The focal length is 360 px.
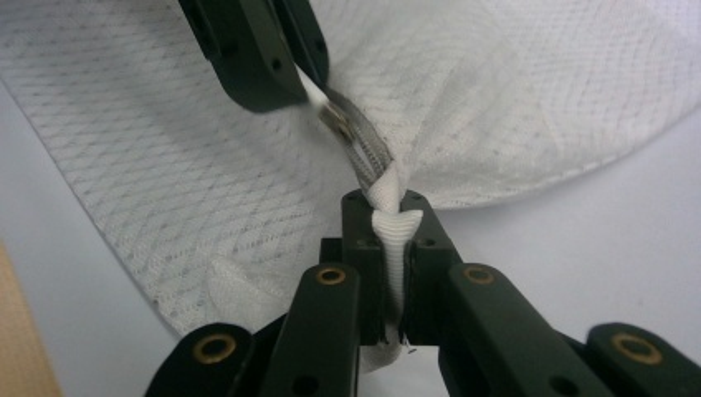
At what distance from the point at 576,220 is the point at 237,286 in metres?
0.14

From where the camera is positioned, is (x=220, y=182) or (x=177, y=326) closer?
(x=177, y=326)

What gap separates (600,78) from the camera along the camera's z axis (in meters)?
0.19

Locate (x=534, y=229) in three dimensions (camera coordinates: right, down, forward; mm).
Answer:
(77, 13, 149)

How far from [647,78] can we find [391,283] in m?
0.20

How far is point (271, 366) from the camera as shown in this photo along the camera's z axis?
1.92 inches

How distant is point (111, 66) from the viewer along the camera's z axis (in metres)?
0.16

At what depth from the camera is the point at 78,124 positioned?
14.6 cm

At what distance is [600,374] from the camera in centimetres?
5.3

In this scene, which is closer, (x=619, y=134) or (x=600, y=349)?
(x=600, y=349)

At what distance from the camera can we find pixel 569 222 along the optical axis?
0.496ft

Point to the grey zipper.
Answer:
[369, 153]

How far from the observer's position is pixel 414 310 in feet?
0.25

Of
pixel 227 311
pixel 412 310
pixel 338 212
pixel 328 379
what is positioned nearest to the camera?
pixel 328 379

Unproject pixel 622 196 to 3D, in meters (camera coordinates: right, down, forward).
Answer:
(0.121, -0.001, 0.158)

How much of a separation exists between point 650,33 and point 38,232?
0.31 metres

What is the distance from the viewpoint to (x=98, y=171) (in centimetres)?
13.9
